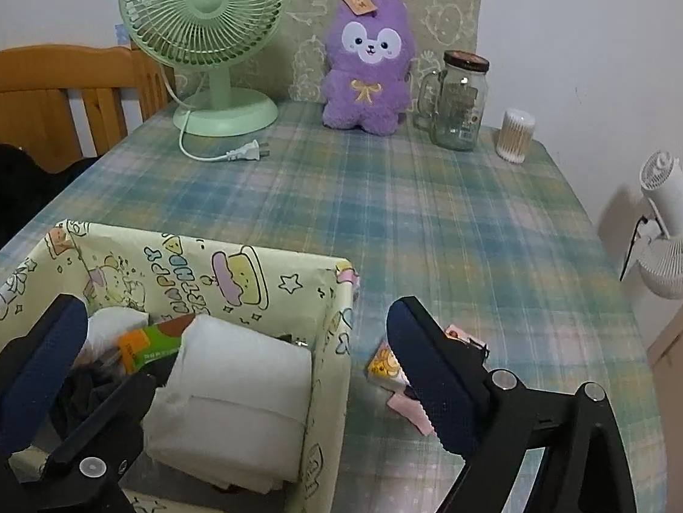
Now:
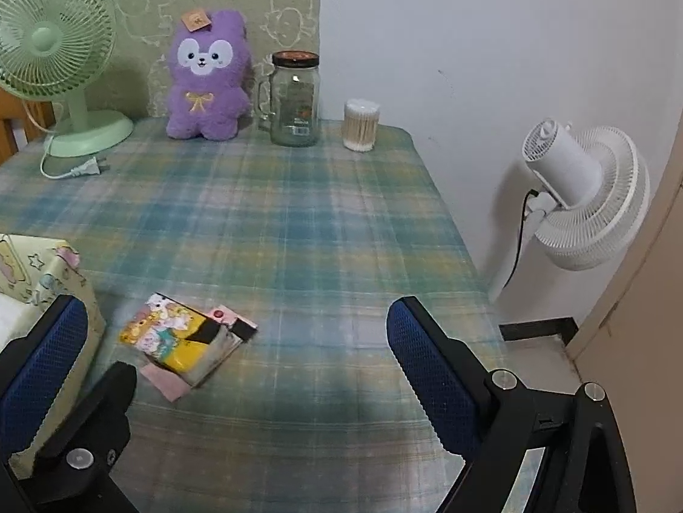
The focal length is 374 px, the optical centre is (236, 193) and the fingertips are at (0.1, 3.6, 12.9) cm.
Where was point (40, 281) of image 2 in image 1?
[336, 317]
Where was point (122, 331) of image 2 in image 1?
[373, 360]
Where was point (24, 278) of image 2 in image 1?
[259, 301]
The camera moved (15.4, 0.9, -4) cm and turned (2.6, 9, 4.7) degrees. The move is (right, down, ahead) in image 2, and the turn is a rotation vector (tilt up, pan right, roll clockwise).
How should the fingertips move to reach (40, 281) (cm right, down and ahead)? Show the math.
In image 1: (336, 317)
Lens distortion: too large to triangulate
Depth by eye ≈ 20.9 cm
Right of the camera ≈ -12.5 cm
Down from the camera ≈ 5.5 cm
From the fingertips = (right, down, depth) − fingertips = (-12.5, 5.5, 20.9) − (0.1, 3.6, 12.9) = (-12.6, 1.9, 8.0) cm
Would closing now pinch that exact spot? no
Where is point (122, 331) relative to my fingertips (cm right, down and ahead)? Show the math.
In image 1: (373, 360)
Lens distortion: too large to triangulate
Depth by eye ≈ 26.8 cm
Right of the camera ≈ -8.9 cm
Down from the camera ≈ 10.7 cm
From the fingertips = (right, down, depth) − fingertips = (-8.9, 10.7, 26.8) − (0.1, 3.6, 12.9) = (-9.0, 7.1, 13.9) cm
Would closing now pinch that exact spot? no
